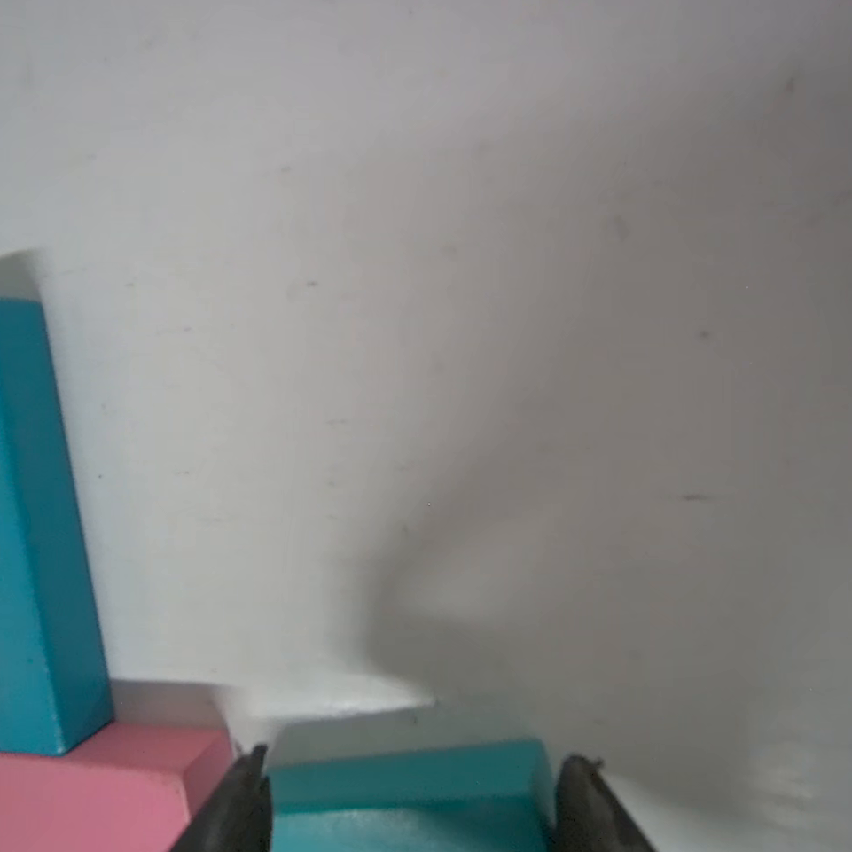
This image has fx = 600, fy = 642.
I need to center on the magenta block. Shift left or right?
left
Tell me how much farther the gripper must advance to line up with the magenta block. (Unit: centimetres)
~1.6 cm
